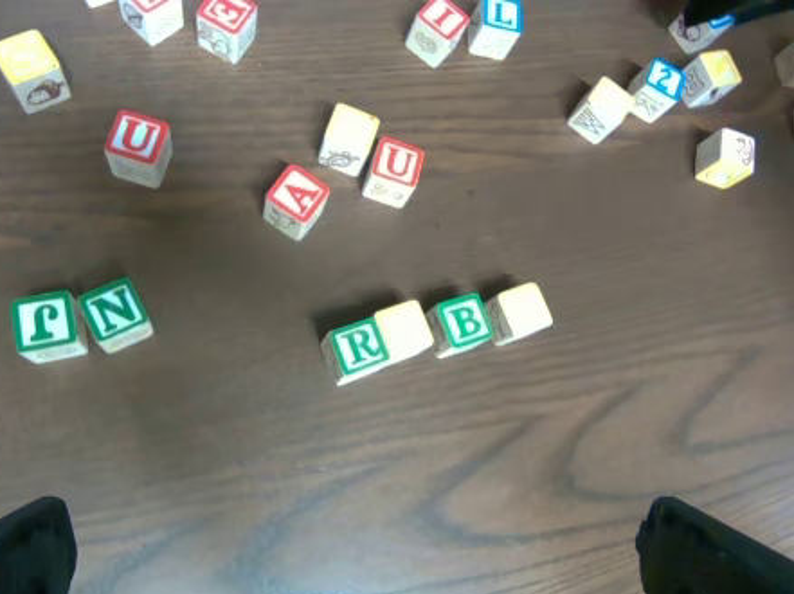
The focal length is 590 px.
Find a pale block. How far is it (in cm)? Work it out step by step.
Pixel: (137, 150)
Edge pixels: (129, 181), (148, 117)
Size in the image = √((148 - 129)² + (181 - 117)²) = 67 px
Actual size ≈ 4.0 cm
Depth = focal length · actual size / size in the image = 590 · 4.0 / 67 = 35.2 cm
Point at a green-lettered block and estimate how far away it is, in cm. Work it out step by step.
Pixel: (114, 312)
Edge pixels: (104, 287), (129, 345)
Size in the image = √((129 - 104)² + (345 - 287)²) = 63 px
Actual size ≈ 3.5 cm
Depth = focal length · actual size / size in the image = 590 · 3.5 / 63 = 32.8 cm
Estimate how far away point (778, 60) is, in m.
0.52
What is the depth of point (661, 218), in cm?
45.0
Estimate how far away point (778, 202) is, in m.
0.48
